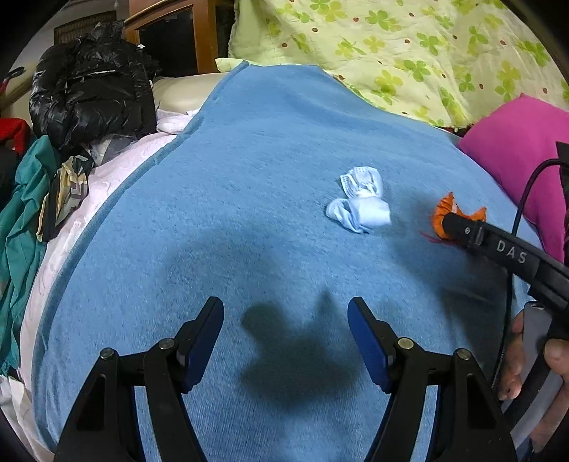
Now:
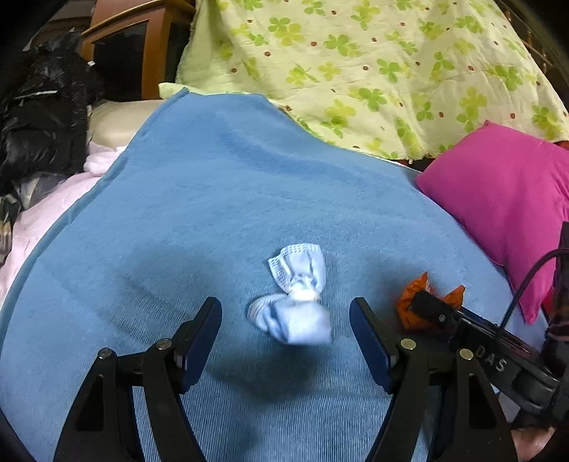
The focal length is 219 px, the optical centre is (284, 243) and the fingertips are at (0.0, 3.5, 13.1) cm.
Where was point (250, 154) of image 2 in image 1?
[313, 113]
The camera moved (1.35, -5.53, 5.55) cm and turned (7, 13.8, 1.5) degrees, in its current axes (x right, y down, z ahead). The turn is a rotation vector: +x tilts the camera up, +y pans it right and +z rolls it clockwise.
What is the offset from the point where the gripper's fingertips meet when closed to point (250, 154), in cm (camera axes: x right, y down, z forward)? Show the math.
In image 1: (313, 113)
Lens distortion: too large to triangulate
Depth by eye ≈ 31.5 cm
Right of the camera ≈ -5.1 cm
Down from the camera ≈ -13.8 cm
From the fingertips = (right, down, depth) - fingertips = (-5.1, -13.8, 31.5) - (0.0, 3.5, 13.1) = (-5.1, -17.3, 18.4) cm
Would closing now pinch that exact spot? no
